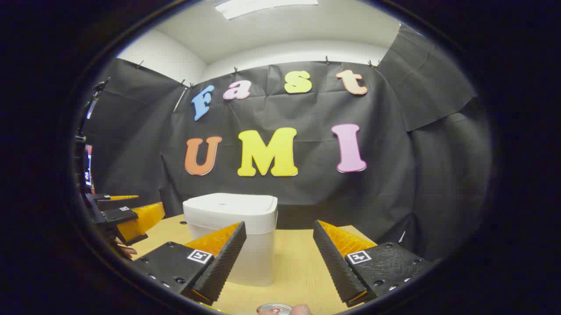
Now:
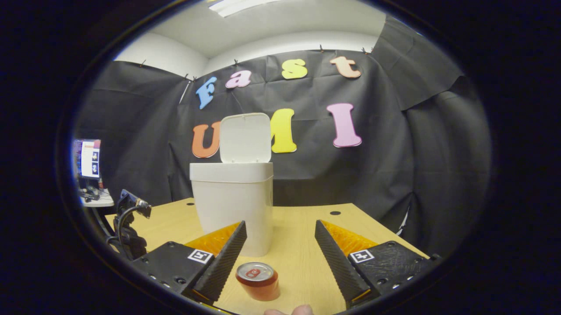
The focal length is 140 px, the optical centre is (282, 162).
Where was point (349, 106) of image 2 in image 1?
[355, 127]
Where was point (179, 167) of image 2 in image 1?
[171, 182]
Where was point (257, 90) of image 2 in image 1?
[256, 104]
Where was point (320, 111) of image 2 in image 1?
[324, 132]
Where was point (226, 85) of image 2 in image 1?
[224, 95]
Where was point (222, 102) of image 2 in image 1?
[219, 115]
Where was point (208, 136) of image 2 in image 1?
[202, 152]
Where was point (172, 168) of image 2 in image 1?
[164, 182]
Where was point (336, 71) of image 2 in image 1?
[342, 86]
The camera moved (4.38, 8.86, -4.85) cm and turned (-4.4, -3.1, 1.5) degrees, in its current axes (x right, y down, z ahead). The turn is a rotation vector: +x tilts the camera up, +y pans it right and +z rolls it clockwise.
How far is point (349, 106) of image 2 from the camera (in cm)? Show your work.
Same point in image 1: (355, 127)
Lens distortion: too large to triangulate
Depth by eye ≈ 70.1 cm
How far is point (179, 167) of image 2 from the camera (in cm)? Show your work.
Same point in image 1: (171, 182)
Lens distortion: too large to triangulate
Depth by eye ≈ 96.4 cm
